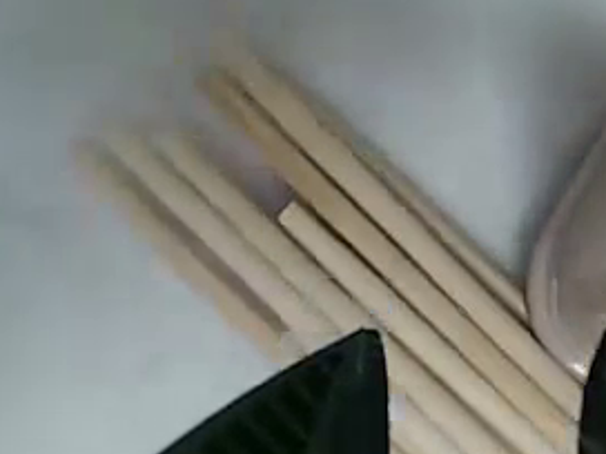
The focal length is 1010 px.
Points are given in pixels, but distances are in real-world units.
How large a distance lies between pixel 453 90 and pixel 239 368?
77 mm

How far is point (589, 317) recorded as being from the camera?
196 mm

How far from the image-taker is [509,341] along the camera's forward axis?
0.734 feet

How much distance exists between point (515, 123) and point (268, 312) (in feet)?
0.23

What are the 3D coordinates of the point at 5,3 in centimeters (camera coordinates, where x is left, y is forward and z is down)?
(6.2, 21.8, -4.7)

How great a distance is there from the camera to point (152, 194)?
8.78 inches

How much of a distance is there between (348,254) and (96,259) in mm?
54

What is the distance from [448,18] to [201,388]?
97mm

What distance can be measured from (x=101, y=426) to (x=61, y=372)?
0.01 m

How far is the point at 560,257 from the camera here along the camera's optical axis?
21.1cm

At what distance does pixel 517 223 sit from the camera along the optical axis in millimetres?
224

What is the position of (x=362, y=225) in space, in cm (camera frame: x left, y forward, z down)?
(-1.3, 22.4, 0.0)

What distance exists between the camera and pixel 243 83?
221mm

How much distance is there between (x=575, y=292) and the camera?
0.653 feet

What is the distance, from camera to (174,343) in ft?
0.73

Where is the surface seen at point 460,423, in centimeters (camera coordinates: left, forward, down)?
(-3.5, 22.4, 4.4)

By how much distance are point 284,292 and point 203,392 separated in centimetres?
2.7

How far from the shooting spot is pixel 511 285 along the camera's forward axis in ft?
0.74
